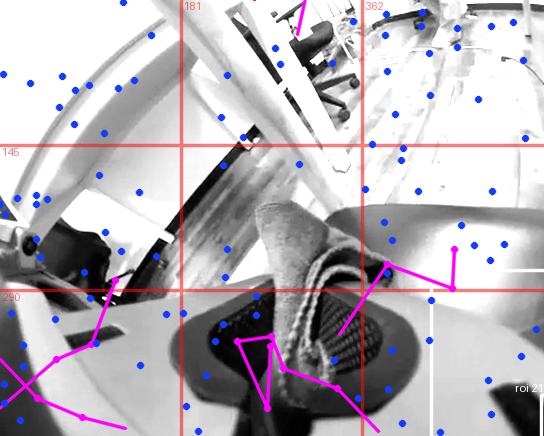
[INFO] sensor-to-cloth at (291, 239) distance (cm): 9
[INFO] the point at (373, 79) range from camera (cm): 92
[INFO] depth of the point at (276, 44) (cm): 37
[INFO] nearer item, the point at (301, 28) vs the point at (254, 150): point at (301, 28)
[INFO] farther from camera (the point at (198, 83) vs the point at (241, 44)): point at (198, 83)
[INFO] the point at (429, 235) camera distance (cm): 11
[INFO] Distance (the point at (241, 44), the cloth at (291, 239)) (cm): 11
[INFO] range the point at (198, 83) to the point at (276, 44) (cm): 97
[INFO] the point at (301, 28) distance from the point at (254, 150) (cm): 85
